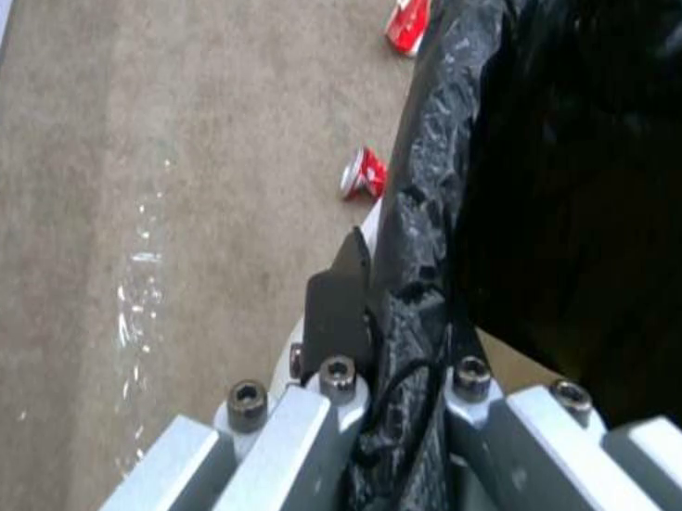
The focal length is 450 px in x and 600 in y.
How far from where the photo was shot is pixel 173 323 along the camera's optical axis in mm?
498

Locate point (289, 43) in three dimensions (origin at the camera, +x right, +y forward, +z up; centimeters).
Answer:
(-8.1, 72.2, 25.4)

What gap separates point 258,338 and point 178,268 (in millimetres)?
115

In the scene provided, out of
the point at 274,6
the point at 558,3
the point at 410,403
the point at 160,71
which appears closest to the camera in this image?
the point at 410,403

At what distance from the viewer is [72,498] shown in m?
0.41

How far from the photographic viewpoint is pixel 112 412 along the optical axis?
1.468 ft

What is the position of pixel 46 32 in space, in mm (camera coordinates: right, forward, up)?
(-423, 641, 240)

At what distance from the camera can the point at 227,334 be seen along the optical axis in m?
0.50

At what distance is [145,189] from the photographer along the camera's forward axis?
1.847ft

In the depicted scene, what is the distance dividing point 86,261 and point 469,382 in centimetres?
52.0

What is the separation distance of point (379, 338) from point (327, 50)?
2.217 feet

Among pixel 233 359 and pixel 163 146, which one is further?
pixel 163 146

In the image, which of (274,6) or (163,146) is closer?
(163,146)

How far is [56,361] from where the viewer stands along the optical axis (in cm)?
45.8

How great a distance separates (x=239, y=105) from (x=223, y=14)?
0.505ft

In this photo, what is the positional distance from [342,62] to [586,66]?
0.59 meters

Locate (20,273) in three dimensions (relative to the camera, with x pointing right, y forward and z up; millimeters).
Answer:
(-353, 489, -15)

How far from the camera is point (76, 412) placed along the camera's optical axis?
44.1 cm

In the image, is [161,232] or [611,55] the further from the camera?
[161,232]

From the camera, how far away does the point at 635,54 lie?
162 millimetres

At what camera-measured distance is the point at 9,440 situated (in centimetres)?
42.0

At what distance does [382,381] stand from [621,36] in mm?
133

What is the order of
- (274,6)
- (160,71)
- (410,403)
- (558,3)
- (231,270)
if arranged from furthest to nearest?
(274,6) → (160,71) → (231,270) → (558,3) → (410,403)
